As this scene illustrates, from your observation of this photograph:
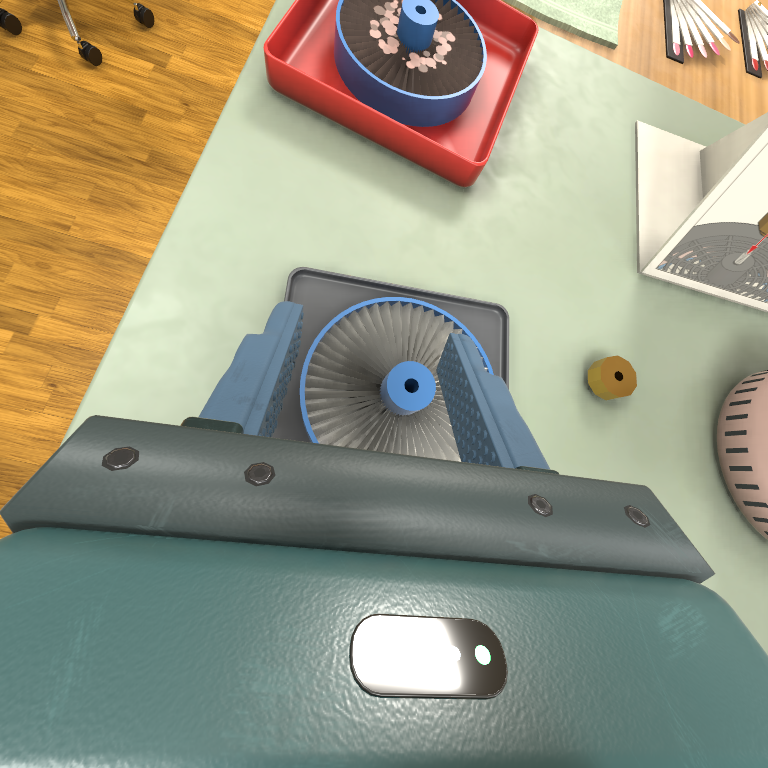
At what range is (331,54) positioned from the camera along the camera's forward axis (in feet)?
1.063

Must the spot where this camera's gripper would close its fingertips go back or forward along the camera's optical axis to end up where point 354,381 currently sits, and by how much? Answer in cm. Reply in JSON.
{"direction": "forward", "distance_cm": 8.8}

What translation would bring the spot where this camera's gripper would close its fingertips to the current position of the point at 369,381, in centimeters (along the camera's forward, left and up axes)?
(9.3, 0.6, -1.7)

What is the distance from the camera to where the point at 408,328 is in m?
0.253

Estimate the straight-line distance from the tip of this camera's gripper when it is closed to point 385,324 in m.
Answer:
0.108

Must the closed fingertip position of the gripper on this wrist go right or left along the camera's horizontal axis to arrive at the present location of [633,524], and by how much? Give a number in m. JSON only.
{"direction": "right", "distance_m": 0.051}

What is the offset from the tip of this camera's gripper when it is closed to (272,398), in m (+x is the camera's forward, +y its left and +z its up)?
(-0.055, 0.026, -0.023)

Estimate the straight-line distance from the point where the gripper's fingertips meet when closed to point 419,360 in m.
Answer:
0.103

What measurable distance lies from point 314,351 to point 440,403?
94mm

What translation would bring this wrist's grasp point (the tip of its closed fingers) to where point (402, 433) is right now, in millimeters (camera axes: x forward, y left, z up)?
(91, -17, -53)

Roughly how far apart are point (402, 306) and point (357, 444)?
0.350 ft

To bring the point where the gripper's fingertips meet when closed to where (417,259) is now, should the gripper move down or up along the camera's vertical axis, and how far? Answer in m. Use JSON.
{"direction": "up", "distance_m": 0.086}

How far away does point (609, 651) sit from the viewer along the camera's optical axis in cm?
4.7

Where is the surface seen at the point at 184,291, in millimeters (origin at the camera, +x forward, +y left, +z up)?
(256, 143, 66)

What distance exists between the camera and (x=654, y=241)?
0.358 meters

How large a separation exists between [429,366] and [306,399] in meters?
0.090

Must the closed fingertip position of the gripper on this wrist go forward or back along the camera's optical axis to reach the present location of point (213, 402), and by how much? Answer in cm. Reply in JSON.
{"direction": "back", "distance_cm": 6.5}

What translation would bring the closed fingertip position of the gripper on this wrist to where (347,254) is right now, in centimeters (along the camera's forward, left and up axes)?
(13.7, 2.5, 8.6)

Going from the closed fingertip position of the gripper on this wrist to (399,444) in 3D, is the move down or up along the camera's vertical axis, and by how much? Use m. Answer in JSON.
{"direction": "down", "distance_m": 0.059}

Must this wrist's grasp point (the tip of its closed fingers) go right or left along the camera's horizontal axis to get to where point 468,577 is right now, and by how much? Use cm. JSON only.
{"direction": "right", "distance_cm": 1.6}
